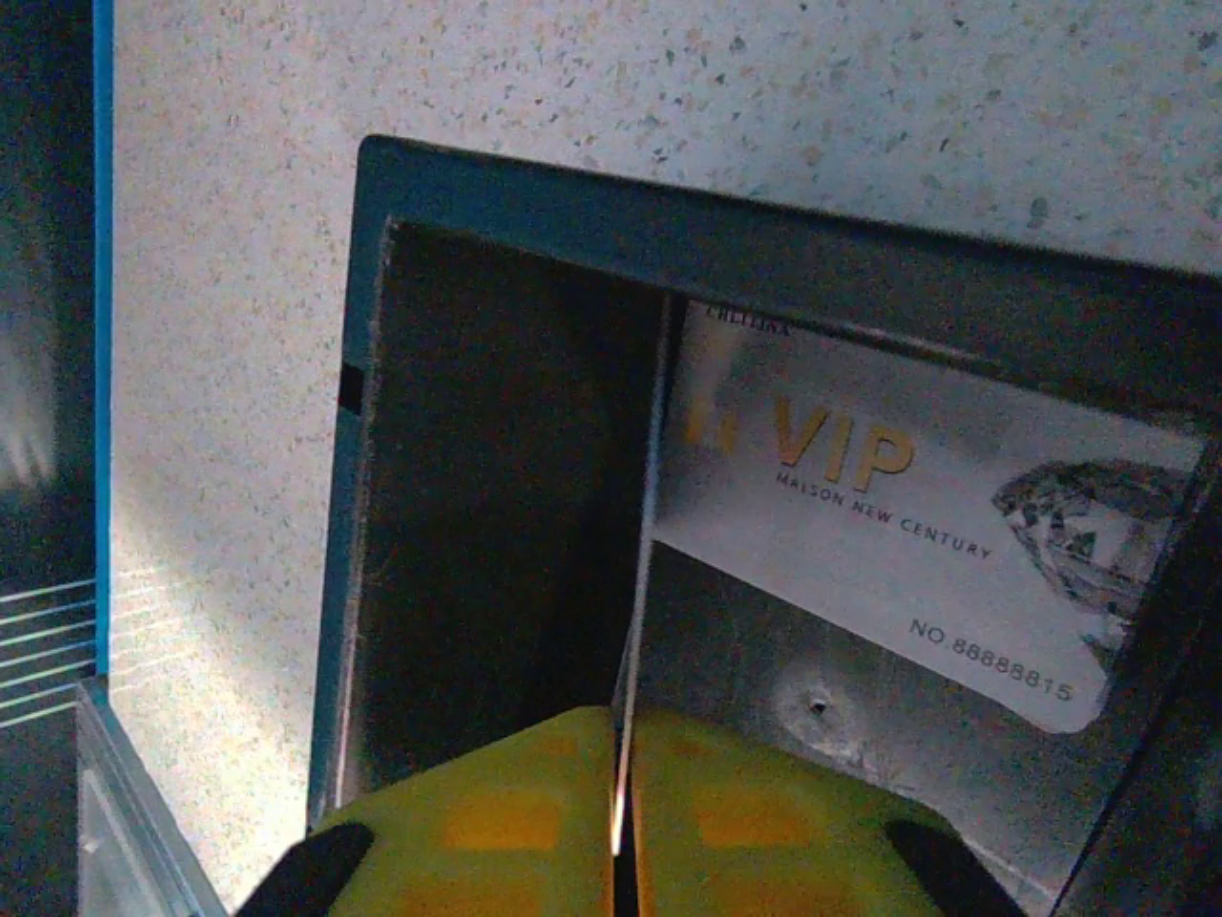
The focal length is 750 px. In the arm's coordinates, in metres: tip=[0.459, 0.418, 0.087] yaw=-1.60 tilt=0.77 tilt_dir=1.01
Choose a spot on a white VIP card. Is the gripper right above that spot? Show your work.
White VIP card: at (978, 524)
Spot straight below the gripper: (834, 624)
Gap right in the image ≈ 0.025 m
Gap up in the image ≈ 0.022 m
Image right, in the arm's axes = (cos(yaw), sin(yaw)) = (cos(-1.60), sin(-1.60)) = (-0.029, -1.000)
Image up, in the arm's axes = (-sin(yaw), cos(yaw)) = (1.000, -0.029)
Move = gap right × image right + gap up × image up = 0.025 × (-0.029, -1.000) + 0.022 × (1.000, -0.029) = (0.021, -0.026) m
Target = tip + move = (0.459, 0.418) + (0.021, -0.026) = (0.480, 0.392) m
Distance to move = √(0.021² + (-0.026)²) = 0.033 m
Lined up (within 0.02 m)? 0.033 ≥ 0.02, so no
